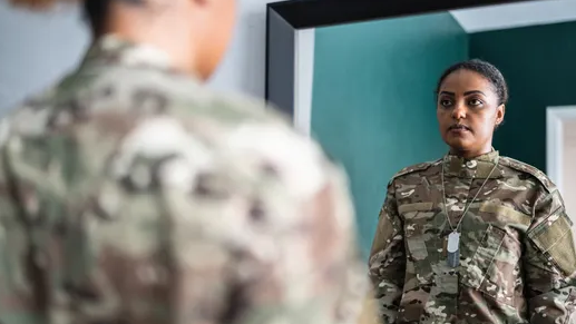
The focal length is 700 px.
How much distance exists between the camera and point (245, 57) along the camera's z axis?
1215 mm

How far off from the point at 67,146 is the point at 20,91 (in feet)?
1.90

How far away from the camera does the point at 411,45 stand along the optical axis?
1.07 m

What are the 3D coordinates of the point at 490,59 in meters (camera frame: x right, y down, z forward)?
(0.30, -0.15, 1.02)

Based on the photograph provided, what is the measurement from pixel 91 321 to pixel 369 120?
0.80 meters

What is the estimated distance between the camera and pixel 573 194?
96 cm

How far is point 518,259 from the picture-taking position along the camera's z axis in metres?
1.00

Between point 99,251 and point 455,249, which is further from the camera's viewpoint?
point 455,249

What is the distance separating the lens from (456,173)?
3.47 feet

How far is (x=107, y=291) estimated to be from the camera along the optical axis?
34 cm

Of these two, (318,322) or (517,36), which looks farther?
(517,36)

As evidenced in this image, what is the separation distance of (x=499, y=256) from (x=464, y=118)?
0.21 metres

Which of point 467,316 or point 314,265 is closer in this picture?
point 314,265

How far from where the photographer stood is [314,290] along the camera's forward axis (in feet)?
1.10

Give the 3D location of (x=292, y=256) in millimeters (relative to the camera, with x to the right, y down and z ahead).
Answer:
(2, 45, 330)

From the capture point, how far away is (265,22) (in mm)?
1227

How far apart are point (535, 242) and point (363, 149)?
289 millimetres

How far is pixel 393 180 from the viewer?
1.09 meters

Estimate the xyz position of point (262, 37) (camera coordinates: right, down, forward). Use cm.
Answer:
(-5, -22, 123)

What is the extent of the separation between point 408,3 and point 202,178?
82 centimetres

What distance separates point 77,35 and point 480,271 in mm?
632
